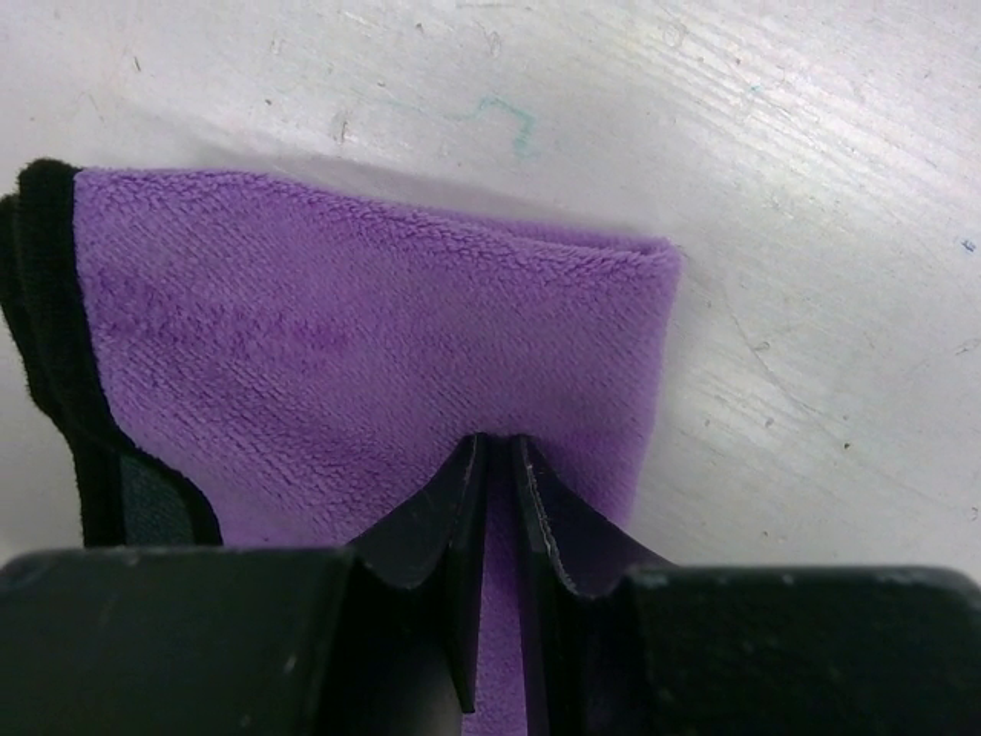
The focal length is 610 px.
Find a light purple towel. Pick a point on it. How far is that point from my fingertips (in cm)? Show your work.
Where the fingertips would meet: at (497, 450), depth ≈ 14.9 cm
Light purple towel: at (301, 344), depth ≈ 14.5 cm
Ahead = object depth − fingertip depth = 14.5 − 14.9 = -0.4 cm
Right of the fingertips ≈ -4.7 cm
Down from the fingertips ≈ -2.6 cm
Straight-line distance = √(ahead² + right² + down²) = √((-0.4)² + (-4.7)² + (-2.6)²) = 5.4 cm
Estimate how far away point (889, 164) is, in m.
0.12
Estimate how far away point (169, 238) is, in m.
0.14
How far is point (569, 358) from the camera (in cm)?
13.6
